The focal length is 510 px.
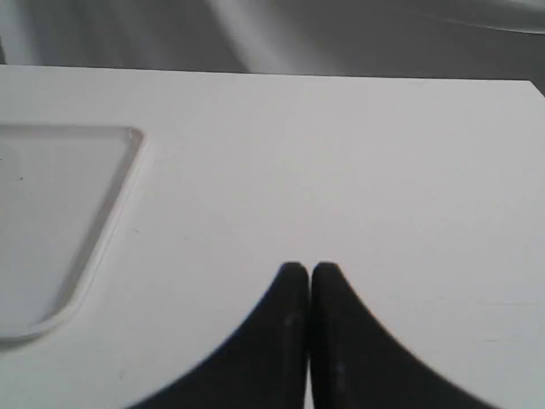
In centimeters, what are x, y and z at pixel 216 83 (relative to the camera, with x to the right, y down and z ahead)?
(-7.2, -15.7, 66.0)

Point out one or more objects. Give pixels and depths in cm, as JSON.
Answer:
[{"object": "tray", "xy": [111, 170], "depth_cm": 47.7}]

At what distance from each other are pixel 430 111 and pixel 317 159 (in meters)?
0.198

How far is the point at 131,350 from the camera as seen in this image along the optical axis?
0.317 metres

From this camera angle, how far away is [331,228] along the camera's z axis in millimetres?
423

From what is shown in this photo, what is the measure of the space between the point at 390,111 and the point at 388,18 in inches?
22.89

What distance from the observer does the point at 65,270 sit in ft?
1.216

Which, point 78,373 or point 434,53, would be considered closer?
point 78,373

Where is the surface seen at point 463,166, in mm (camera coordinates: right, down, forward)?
(198, -39, 515)

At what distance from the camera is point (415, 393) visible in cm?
6.9

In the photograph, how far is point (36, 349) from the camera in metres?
0.316

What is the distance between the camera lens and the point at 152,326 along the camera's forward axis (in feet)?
1.092

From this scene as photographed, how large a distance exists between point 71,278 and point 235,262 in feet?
0.370

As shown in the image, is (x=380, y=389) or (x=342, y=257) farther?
(x=342, y=257)

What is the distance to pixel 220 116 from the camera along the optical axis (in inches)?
22.95

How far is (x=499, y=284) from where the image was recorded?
0.376 meters

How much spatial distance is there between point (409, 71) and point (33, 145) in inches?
35.56
